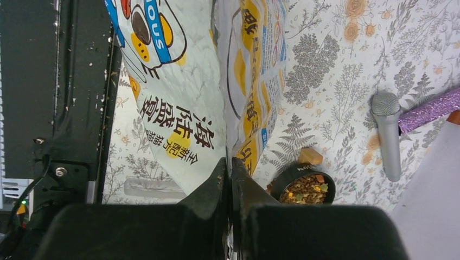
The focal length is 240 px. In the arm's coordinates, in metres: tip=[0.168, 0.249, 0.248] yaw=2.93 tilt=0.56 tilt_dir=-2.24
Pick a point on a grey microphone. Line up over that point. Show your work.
Grey microphone: pixel (385, 105)
Spot straight below the gripper: (191, 89)
Offset right in the image ≈ 0.353 m
Offset up in the image ≈ -0.045 m
Image right, in the arm's axes = (cos(yaw), sin(yaw)) = (cos(2.93), sin(2.93)) = (-0.978, 0.210)
Image up, in the arm's axes = (-sin(yaw), cos(yaw)) = (-0.210, -0.978)
Move = offset right × image right + offset up × image up = 0.353 × (-0.978, 0.210) + (-0.045) × (-0.210, -0.978) = (-0.336, 0.118) m
Target = tip + move = (0.168, 0.249) + (-0.336, 0.118) = (-0.168, 0.367) m
Length of the move = √((-0.336)² + 0.118²) = 0.356 m
Lined up before the move (within 0.02 m)? 0.356 ≥ 0.02, so no
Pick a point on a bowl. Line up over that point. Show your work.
Bowl: pixel (299, 170)
Spot straight below the gripper: (191, 89)
Offset right in the image ≈ 0.186 m
Offset up in the image ≈ -0.157 m
Image right, in the arm's axes = (cos(yaw), sin(yaw)) = (cos(2.93), sin(2.93)) = (-0.978, 0.210)
Image up, in the arm's axes = (-sin(yaw), cos(yaw)) = (-0.210, -0.978)
Move = offset right × image right + offset up × image up = 0.186 × (-0.978, 0.210) + (-0.157) × (-0.210, -0.978) = (-0.149, 0.193) m
Target = tip + move = (0.168, 0.249) + (-0.149, 0.193) = (0.019, 0.442) m
Length of the move = √((-0.149)² + 0.193²) = 0.244 m
Lined up before the move (within 0.02 m)? 0.244 ≥ 0.02, so no
